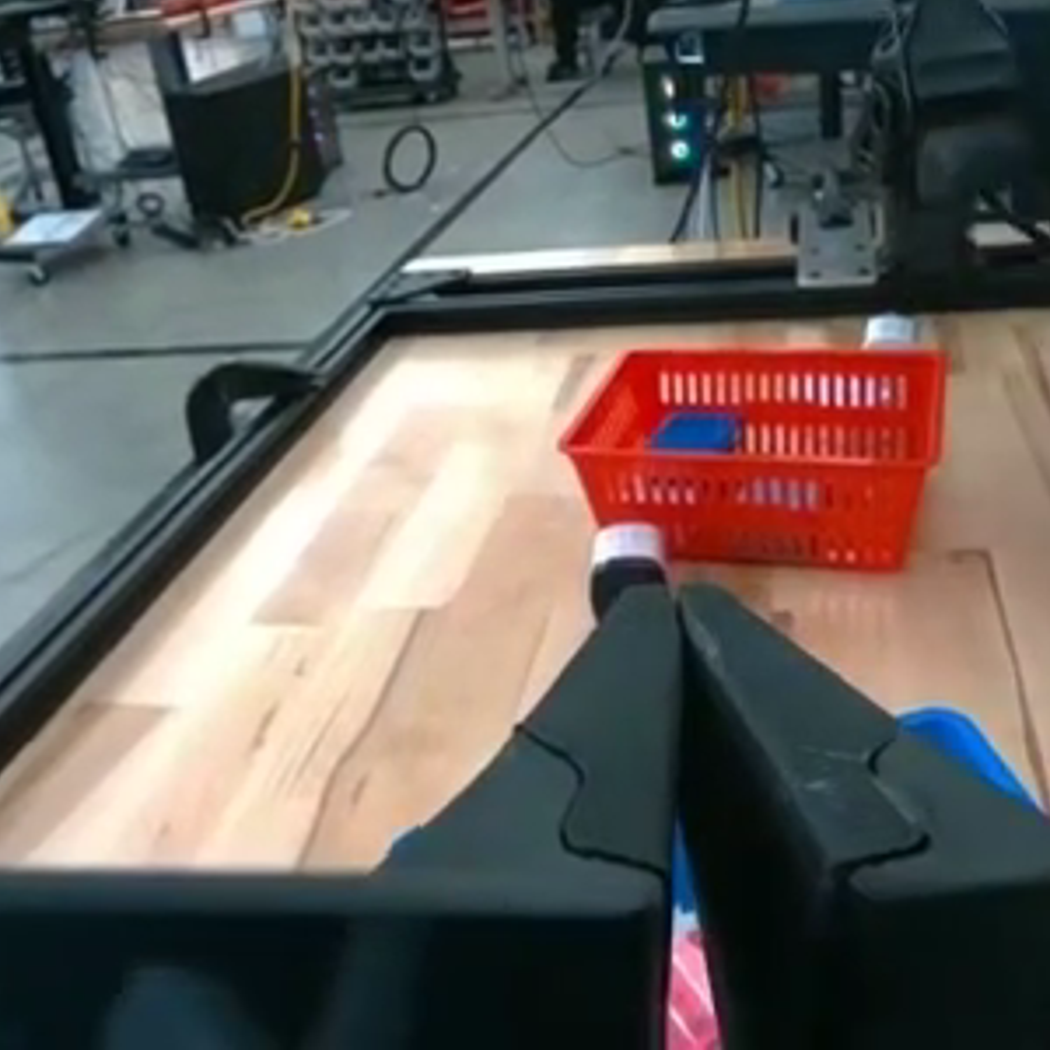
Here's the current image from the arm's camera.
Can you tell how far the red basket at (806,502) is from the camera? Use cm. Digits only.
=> 44.8
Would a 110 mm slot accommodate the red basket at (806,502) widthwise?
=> No.
